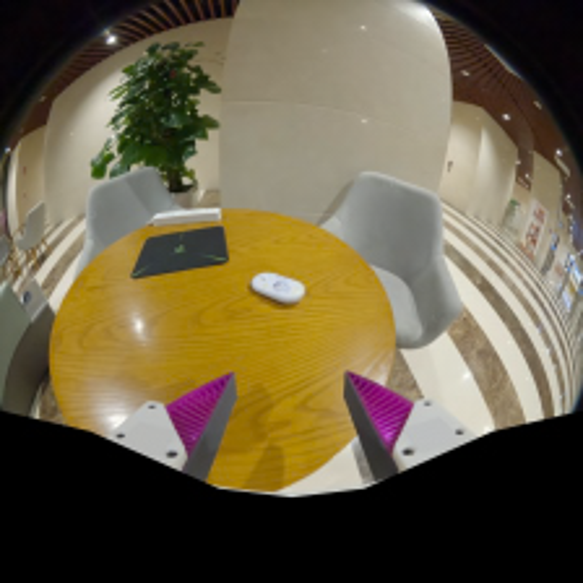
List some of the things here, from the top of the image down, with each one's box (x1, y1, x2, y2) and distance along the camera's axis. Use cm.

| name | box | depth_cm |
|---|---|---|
| gray chair | [75, 167, 182, 276] | 91.6 |
| gray chair | [320, 172, 463, 349] | 104.2 |
| white rectangular box | [151, 208, 221, 226] | 64.5 |
| black mat | [133, 226, 229, 278] | 51.4 |
| white oval device | [252, 273, 305, 305] | 41.2 |

